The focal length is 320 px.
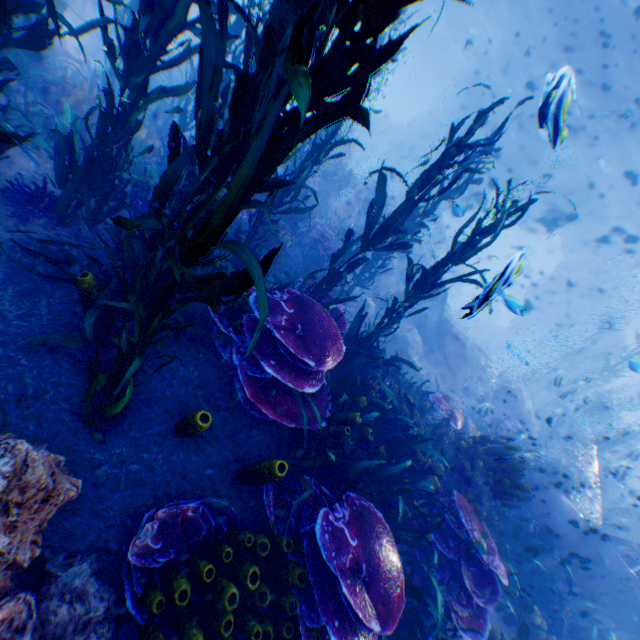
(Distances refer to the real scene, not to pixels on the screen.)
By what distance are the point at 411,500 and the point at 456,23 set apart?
2594 cm

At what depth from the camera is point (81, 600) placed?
2.23 metres

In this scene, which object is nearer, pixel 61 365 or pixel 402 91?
pixel 61 365

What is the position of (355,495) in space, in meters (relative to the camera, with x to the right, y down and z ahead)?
(0.35, 1.74, 3.18)

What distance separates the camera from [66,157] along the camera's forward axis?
335cm

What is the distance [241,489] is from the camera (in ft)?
10.6

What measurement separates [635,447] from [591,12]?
15.3 m

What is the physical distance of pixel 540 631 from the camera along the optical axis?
215 inches

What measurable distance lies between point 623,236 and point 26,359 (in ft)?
109

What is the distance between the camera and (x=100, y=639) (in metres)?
2.22

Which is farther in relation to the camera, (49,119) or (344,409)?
(49,119)

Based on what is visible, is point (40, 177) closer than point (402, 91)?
Yes

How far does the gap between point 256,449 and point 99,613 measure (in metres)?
1.64

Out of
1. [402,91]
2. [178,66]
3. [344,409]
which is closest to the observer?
[178,66]

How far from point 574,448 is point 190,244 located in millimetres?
15608

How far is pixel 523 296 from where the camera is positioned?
30.7 metres

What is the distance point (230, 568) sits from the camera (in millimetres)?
2551

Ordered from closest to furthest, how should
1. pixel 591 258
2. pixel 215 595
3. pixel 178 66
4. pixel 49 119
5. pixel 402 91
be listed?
pixel 215 595 < pixel 178 66 < pixel 49 119 < pixel 591 258 < pixel 402 91

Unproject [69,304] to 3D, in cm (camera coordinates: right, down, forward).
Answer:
(-254, -16, 324)

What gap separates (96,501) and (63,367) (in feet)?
3.95

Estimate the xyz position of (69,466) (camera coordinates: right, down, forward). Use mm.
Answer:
(-2038, 1192, 2604)

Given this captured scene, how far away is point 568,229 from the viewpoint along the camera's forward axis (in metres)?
26.0

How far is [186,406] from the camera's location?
3.24 m
